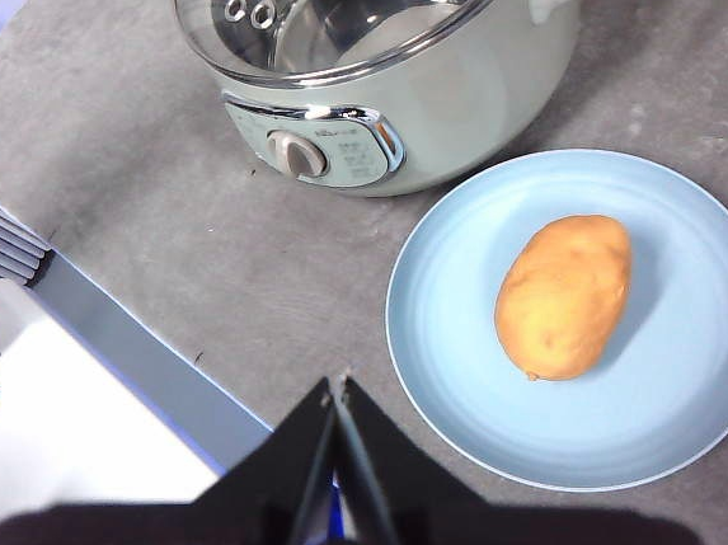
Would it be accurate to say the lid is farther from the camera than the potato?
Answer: Yes
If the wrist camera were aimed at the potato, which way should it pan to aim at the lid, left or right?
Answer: Left
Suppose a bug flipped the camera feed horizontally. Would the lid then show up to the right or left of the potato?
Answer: Right
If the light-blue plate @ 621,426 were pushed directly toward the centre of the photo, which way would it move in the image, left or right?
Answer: Left
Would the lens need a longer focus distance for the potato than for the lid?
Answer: No
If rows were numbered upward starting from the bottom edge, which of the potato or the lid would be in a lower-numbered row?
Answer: The potato
